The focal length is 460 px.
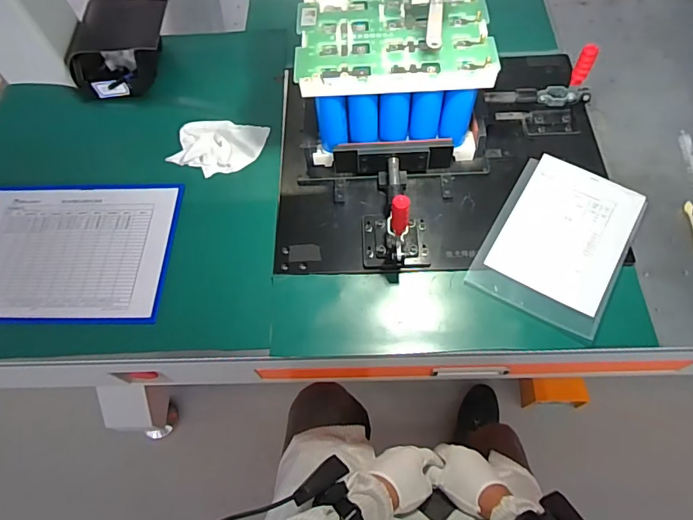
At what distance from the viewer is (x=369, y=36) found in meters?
0.59

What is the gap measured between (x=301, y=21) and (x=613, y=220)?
19.46 inches

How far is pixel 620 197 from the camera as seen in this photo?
63.8 centimetres

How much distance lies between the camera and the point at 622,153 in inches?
27.08

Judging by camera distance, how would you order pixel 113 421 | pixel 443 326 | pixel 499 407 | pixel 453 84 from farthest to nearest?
pixel 499 407 > pixel 113 421 > pixel 443 326 > pixel 453 84

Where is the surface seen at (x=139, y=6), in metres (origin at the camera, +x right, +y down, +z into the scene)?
(-0.349, -0.427, 0.782)

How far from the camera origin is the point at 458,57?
22.56 inches

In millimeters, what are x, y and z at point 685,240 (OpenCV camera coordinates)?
(450, -25, 617)

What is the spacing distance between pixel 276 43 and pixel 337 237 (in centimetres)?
41.0

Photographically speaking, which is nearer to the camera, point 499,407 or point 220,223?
point 220,223

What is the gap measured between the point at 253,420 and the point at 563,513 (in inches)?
39.07

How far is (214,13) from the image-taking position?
1.53 metres

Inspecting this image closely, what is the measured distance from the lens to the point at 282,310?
1.992 ft

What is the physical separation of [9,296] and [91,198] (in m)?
0.18

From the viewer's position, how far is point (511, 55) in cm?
78.8

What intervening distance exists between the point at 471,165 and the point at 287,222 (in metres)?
0.28

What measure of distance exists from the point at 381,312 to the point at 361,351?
5.7cm

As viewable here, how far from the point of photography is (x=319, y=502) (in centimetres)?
54.4

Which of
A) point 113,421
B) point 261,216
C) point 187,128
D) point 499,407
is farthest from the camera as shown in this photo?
point 499,407

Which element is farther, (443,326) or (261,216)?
(261,216)

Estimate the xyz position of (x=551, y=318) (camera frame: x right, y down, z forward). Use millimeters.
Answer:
(254, 73, 577)

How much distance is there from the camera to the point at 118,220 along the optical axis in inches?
26.76

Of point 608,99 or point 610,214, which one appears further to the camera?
point 608,99
